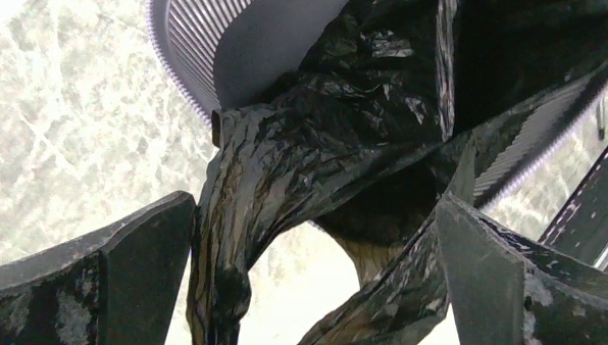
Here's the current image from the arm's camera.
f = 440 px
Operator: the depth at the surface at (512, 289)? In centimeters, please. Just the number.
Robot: 8.4
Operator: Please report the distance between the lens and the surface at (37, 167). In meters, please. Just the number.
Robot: 0.559
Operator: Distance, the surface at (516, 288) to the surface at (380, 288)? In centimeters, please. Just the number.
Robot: 9.1
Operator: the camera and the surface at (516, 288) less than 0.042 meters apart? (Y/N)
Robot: N
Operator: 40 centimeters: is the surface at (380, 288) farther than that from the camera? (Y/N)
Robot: N
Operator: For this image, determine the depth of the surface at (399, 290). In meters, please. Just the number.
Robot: 0.172
